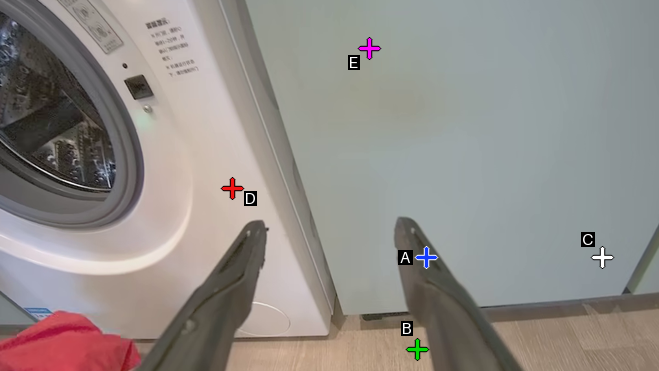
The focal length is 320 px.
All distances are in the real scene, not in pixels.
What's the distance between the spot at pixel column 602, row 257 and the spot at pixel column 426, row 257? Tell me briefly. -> Around 45.9 centimeters, point to point.
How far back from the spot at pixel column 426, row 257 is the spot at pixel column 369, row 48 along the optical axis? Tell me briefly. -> I'd say 17.6 centimeters.
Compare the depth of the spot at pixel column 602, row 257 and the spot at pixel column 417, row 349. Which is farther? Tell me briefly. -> That would be the spot at pixel column 417, row 349.
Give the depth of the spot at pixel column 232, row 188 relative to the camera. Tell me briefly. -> About 35.5 centimeters.
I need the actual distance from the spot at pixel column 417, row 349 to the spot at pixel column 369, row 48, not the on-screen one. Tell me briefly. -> Best guess: 47.6 centimeters.
